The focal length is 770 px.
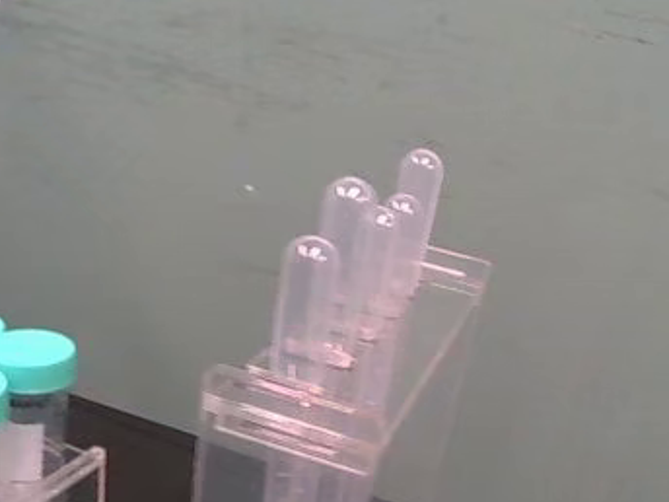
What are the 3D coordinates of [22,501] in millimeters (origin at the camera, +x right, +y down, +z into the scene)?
(-124, 100, 308)

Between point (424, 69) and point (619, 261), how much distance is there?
26.0 centimetres

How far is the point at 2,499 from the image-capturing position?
31.1 centimetres

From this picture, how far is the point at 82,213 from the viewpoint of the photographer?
92.3 cm

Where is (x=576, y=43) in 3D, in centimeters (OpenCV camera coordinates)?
(21.4, -18.2, 67.9)

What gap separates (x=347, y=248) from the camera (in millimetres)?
205

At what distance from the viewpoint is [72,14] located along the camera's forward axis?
0.86 metres

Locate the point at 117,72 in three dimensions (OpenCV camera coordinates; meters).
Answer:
(-0.227, -0.186, 0.856)

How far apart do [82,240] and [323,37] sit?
38.4cm

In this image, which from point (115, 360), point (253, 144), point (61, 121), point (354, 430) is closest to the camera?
point (354, 430)

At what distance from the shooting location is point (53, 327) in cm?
98.9

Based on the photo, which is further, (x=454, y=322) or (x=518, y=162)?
(x=518, y=162)

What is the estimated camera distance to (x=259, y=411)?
0.18m

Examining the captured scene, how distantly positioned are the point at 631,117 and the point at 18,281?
0.74 metres

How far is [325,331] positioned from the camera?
200mm

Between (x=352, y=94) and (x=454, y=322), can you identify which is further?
(x=352, y=94)

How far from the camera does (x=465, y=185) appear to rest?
751mm

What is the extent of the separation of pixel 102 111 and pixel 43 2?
123 mm

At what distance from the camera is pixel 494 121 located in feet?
2.37

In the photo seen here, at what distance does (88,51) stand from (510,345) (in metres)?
0.55

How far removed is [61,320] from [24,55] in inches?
12.31

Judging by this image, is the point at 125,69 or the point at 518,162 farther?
the point at 125,69

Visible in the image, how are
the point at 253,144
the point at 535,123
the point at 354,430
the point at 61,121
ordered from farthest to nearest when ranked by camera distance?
the point at 61,121
the point at 253,144
the point at 535,123
the point at 354,430
